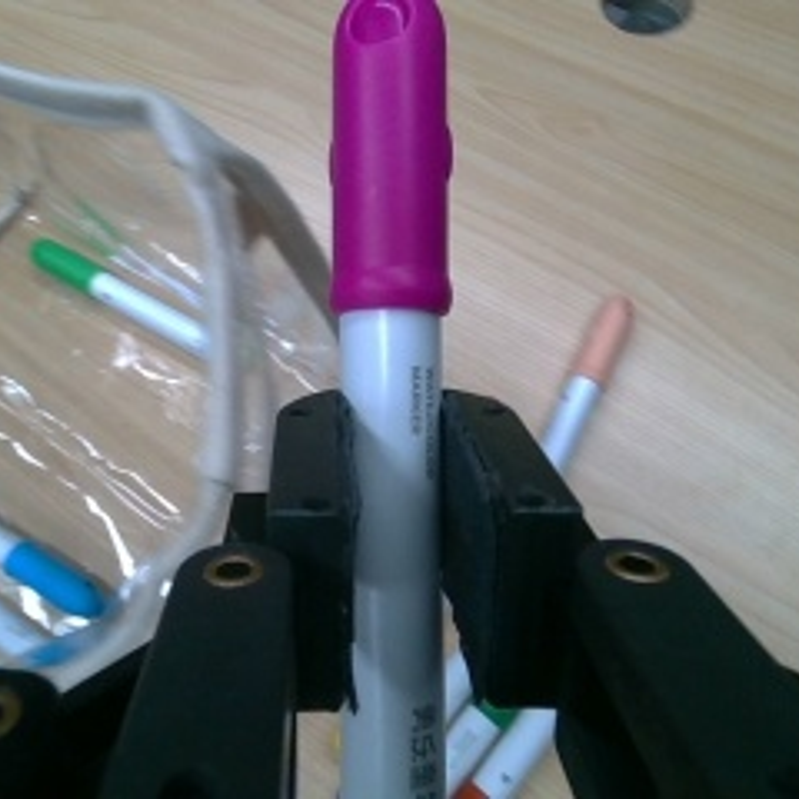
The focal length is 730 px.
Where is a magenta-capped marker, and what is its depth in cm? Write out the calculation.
Position in the image: (391, 158)
Edge pixels: (331, 158), (451, 158)
Span in pixels = 451 - 331 = 120 px
Physical span: about 1.7 cm
Depth = focal length * physical span / span in pixels = 730 * 1.7 / 120 = 10.3 cm
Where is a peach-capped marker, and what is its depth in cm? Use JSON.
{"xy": [607, 337], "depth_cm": 32.1}
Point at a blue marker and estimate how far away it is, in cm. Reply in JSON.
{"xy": [58, 580], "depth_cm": 30.6}
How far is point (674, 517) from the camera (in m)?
0.301
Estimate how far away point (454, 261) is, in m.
0.358
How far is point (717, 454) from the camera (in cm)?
30.8
